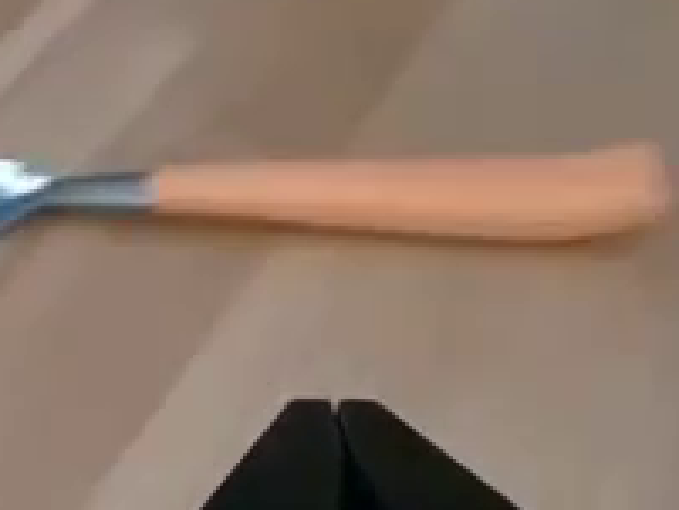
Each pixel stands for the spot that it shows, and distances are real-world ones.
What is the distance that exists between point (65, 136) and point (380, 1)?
8.9cm

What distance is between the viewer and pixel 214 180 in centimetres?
23.6

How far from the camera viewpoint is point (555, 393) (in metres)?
0.22

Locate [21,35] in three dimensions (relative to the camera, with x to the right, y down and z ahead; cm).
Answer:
(-8.1, -5.5, 27.0)

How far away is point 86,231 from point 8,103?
1.76 inches

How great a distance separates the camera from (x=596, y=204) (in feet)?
0.77

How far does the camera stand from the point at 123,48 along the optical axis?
0.884 feet

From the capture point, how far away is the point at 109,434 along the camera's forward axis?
0.680ft

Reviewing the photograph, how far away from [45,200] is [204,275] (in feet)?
0.13

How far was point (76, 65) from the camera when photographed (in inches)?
10.41

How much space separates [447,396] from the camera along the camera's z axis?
0.22 meters

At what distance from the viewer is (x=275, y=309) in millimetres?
227

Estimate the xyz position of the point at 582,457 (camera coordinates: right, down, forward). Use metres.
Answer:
(0.045, 0.038, 0.212)

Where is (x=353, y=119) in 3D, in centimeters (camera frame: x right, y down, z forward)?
(0.2, -3.2, 26.0)

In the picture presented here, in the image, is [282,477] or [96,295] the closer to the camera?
[282,477]

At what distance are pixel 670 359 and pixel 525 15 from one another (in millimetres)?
102

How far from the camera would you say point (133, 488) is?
0.660 ft

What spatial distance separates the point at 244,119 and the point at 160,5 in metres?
0.05

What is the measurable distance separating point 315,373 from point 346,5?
0.357ft
